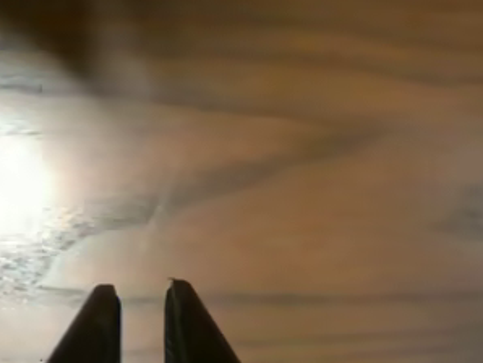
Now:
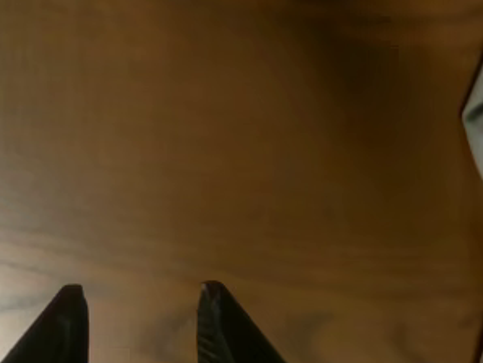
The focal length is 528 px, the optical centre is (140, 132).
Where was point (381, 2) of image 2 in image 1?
out of view
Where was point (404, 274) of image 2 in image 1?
out of view
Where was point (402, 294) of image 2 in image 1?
out of view
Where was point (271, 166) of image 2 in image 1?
out of view
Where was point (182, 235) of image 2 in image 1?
out of view
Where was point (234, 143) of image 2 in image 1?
out of view
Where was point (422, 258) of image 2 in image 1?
out of view
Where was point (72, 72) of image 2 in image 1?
out of view
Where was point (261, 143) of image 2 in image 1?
out of view
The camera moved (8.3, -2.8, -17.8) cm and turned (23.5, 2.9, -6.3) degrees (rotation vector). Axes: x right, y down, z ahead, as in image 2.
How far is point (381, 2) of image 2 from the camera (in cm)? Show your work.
Same point in image 1: out of view, so can't triangulate
Depth ≈ 33.2 cm
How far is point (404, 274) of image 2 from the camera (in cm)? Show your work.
Same point in image 1: out of view, so can't triangulate
Depth ≈ 35.4 cm
